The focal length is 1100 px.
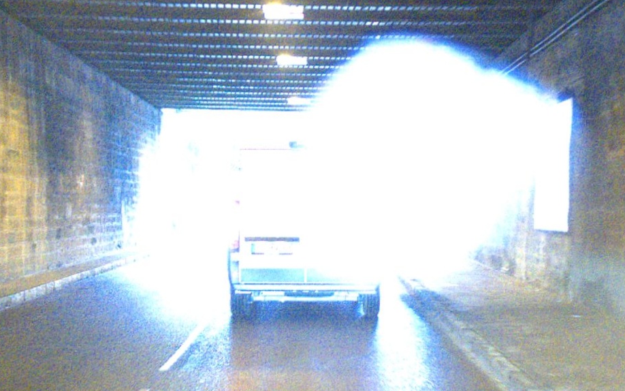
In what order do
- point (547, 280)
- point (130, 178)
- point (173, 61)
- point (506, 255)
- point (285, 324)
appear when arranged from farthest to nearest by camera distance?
point (130, 178), point (173, 61), point (506, 255), point (547, 280), point (285, 324)

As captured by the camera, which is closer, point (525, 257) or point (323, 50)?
point (525, 257)

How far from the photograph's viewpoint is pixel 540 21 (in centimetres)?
1845

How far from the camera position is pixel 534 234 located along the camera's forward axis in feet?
59.9

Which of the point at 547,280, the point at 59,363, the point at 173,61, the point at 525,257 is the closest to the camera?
the point at 59,363

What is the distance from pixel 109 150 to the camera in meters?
26.7

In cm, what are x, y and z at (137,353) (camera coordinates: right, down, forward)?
(-174, 149, 1096)

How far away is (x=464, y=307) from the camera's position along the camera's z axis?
13940 mm

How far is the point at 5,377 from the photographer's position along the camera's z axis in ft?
31.5

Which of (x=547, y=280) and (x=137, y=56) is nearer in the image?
(x=547, y=280)

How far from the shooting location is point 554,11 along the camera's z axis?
17.3 m

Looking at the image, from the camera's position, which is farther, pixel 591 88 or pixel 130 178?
pixel 130 178

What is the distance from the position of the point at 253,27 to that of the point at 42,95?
4083 mm

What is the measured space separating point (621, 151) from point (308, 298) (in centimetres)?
438

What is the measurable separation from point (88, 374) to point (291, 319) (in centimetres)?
435

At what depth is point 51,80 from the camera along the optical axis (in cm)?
2107

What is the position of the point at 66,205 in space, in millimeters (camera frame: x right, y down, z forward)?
(-4890, 193, 22047)

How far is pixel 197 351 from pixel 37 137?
9714 mm

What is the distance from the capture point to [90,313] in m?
14.8

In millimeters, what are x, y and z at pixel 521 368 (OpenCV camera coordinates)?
(1716, 1356, 8982)

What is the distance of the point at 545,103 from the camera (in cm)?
1700

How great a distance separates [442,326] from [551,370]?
4.19 meters

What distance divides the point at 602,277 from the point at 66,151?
12.1m
